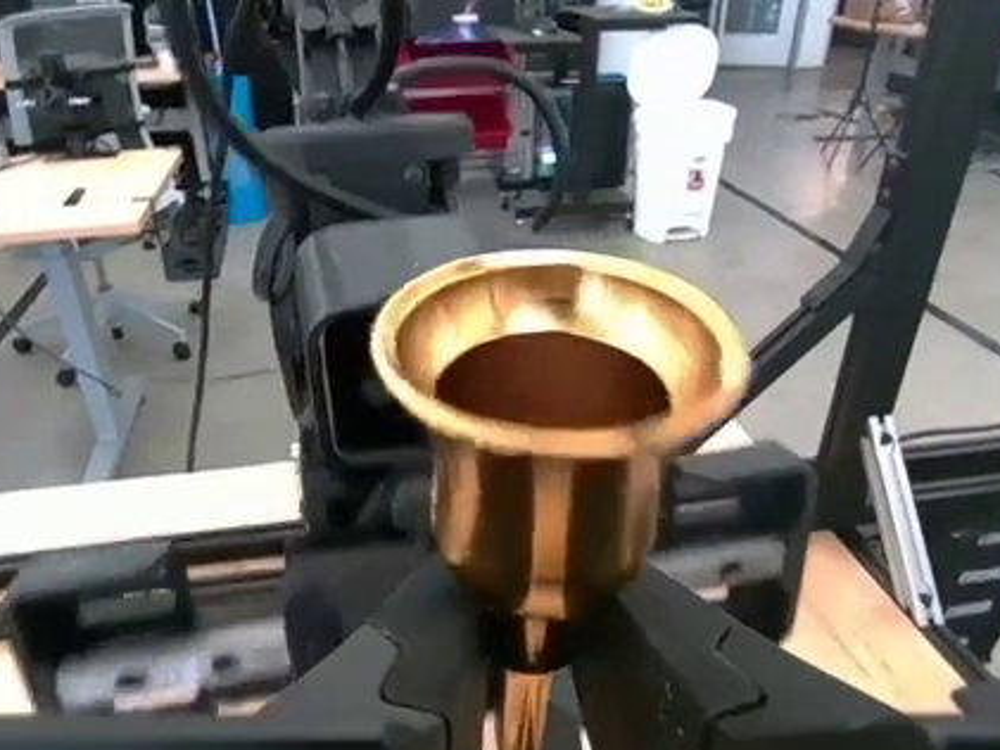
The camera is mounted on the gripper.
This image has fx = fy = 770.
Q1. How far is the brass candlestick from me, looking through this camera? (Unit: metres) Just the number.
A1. 0.088

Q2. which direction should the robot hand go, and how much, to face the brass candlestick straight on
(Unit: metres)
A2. right 0.002; up 0.033

